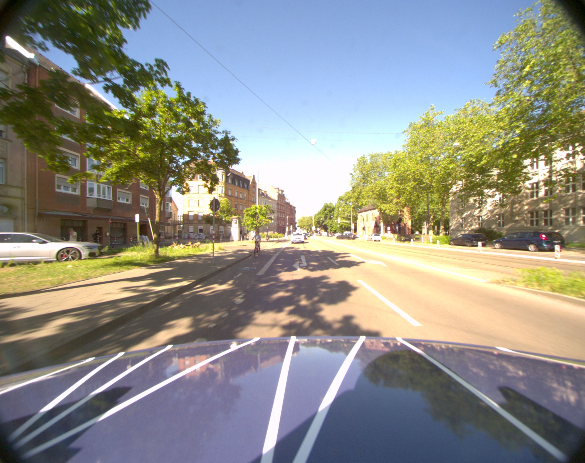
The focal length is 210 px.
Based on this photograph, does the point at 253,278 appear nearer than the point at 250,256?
Yes

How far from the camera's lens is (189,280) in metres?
6.89

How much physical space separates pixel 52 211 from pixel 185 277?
74.5 ft

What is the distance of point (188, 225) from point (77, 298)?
5289 centimetres

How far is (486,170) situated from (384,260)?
65.0 ft

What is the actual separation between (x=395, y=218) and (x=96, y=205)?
181 feet

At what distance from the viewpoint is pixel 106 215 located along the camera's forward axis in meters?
24.7

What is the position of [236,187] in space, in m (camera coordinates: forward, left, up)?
(58.85, 16.38, 13.23)

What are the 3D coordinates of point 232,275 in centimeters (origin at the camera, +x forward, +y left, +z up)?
(835, 248, -167)

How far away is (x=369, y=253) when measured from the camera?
1414cm

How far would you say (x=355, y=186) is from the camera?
4797cm

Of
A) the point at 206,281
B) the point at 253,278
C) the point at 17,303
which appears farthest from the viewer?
the point at 253,278

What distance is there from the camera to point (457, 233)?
36.9 meters

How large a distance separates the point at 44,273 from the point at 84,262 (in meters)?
2.42

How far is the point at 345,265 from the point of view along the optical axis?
9475mm

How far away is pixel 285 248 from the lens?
2030cm

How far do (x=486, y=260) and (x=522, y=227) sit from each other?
25.0 meters

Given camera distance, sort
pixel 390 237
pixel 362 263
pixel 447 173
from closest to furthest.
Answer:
pixel 362 263 < pixel 447 173 < pixel 390 237

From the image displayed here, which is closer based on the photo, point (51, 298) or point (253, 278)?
point (51, 298)

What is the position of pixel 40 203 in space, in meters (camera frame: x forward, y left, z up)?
(18.28, 22.57, 2.73)

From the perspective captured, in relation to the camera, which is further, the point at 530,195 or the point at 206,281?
the point at 530,195

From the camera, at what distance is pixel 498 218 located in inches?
1170

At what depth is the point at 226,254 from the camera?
14.6m
